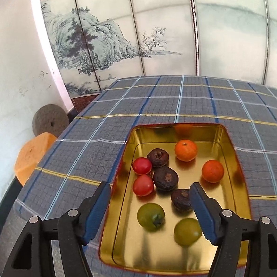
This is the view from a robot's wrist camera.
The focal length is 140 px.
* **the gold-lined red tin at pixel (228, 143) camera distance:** 21 cm.
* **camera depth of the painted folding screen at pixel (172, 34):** 77 cm.
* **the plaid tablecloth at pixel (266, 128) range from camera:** 26 cm.
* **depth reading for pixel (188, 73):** 89 cm.
